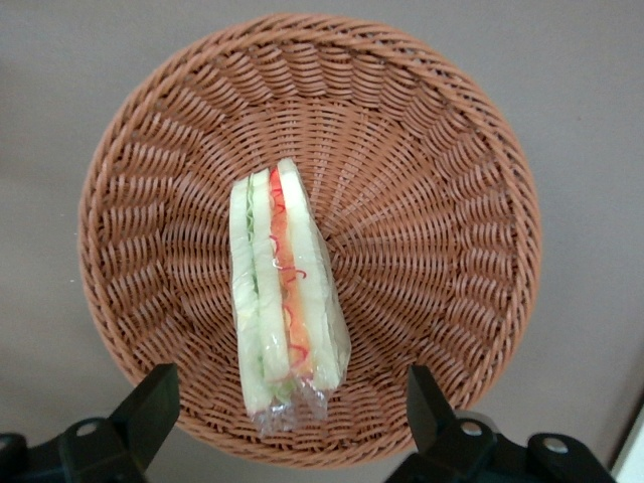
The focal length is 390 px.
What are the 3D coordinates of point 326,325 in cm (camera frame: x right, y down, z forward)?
(0.1, 4.0, 19.7)

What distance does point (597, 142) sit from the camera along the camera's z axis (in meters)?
0.280

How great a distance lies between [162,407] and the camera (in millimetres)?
134

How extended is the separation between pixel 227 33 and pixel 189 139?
0.077 m

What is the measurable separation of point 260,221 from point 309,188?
6.9 centimetres

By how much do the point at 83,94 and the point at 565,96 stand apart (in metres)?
0.348

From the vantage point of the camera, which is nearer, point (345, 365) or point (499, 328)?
point (345, 365)

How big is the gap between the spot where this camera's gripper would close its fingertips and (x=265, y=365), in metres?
0.028

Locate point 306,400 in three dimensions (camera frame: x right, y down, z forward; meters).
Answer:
(-0.009, 0.075, 0.190)

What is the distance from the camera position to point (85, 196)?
0.245 m

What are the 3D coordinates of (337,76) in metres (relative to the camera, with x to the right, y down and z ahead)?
(0.008, -0.109, 0.249)

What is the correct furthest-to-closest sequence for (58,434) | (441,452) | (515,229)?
1. (58,434)
2. (515,229)
3. (441,452)

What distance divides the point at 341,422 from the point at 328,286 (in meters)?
0.132

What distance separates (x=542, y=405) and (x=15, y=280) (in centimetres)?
43.9

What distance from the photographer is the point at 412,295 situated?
0.945ft

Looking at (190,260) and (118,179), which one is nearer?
(118,179)

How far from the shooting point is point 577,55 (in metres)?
0.270

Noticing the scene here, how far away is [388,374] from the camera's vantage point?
0.298 meters

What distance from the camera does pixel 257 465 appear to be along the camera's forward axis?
33.6 centimetres

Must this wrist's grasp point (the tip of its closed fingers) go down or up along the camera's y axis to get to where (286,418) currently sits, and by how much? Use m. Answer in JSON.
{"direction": "down", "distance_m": 0.030}

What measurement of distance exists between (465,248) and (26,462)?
0.848 feet

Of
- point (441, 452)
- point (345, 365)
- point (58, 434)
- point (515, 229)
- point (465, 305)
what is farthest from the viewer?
point (58, 434)

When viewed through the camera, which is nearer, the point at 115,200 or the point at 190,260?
the point at 115,200

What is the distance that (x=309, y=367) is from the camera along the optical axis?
0.188m

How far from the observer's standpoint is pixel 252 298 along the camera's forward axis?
20.2 cm

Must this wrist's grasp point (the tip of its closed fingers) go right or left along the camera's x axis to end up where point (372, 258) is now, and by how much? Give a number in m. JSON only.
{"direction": "right", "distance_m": 0.047}

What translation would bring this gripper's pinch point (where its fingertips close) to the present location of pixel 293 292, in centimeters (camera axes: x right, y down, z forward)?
(-0.4, -2.9, 3.8)
